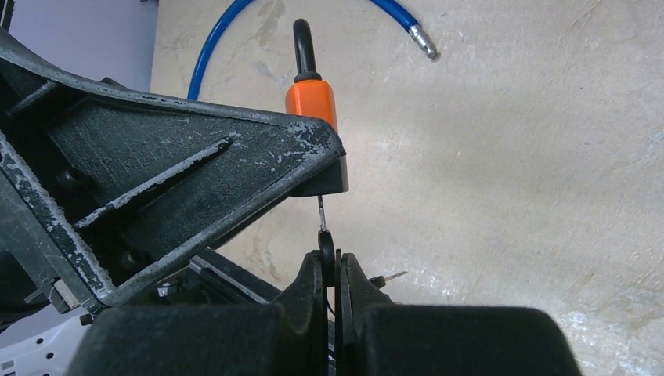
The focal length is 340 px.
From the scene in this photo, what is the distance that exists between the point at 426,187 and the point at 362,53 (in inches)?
5.84

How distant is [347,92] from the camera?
350 millimetres

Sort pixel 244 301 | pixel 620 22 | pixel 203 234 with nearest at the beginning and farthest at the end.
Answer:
1. pixel 203 234
2. pixel 620 22
3. pixel 244 301

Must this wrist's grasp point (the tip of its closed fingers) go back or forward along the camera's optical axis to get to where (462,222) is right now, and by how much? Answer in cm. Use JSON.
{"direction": "forward", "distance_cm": 13.8}

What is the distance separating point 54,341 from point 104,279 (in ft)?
1.152

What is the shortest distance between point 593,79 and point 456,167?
0.110 metres

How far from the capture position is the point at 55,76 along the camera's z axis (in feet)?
0.315

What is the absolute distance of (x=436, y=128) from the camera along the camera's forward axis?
0.297m

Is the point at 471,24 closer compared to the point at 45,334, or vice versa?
the point at 471,24

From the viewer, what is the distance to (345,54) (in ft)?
1.146

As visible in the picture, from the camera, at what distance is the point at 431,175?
0.987 feet

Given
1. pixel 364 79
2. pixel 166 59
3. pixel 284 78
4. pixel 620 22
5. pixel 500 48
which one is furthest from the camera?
pixel 166 59

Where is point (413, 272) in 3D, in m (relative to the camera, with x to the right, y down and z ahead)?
(0.069, 0.074, 0.313)

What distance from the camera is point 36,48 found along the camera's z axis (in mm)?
491

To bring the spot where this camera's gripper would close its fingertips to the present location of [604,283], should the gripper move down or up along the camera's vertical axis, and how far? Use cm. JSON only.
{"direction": "down", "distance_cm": 3.6}

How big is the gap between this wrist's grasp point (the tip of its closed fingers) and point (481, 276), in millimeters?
181

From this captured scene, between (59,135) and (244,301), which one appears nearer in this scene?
(59,135)

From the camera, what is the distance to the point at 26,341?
0.326 m

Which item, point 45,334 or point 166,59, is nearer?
point 45,334

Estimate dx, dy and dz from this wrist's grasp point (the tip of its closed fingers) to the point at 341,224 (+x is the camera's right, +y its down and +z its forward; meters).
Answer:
(0.006, 0.007, 0.210)

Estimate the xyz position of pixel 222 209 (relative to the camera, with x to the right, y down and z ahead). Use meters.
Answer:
(-0.037, 0.005, 0.109)

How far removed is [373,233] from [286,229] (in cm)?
12.0

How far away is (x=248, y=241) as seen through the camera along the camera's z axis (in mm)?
447

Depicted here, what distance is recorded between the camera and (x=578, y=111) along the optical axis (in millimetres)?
237

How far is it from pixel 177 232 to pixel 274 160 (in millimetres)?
38

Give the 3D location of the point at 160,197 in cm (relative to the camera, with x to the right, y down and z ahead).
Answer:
(-5.6, 0.2, 10.7)

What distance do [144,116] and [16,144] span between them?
0.032 meters
